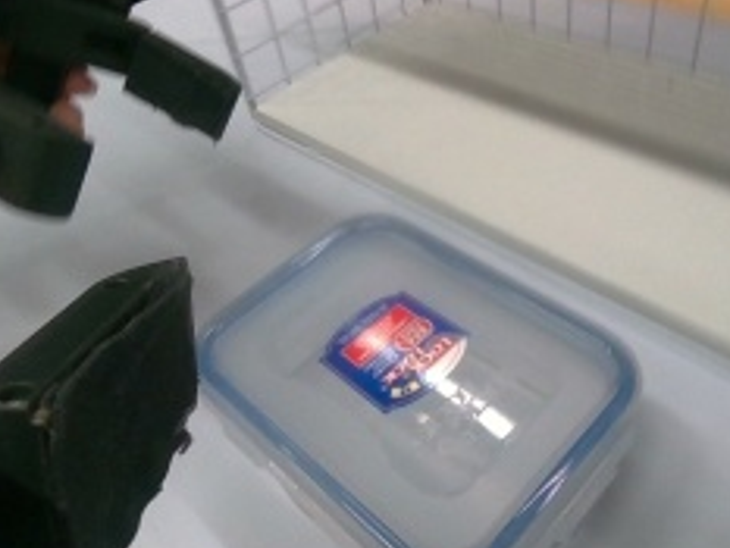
The spot at pixel (255, 20) sits 51 cm from the camera.
Relative to the camera, the spot at pixel (236, 477) sits at a depth of 24 cm.
The spot at pixel (672, 82) lies at roughly 34 cm from the camera.
From the look of it, the spot at pixel (92, 477) is 7 cm from the camera.
The spot at pixel (719, 61) appears at a camera distance of 36 cm.
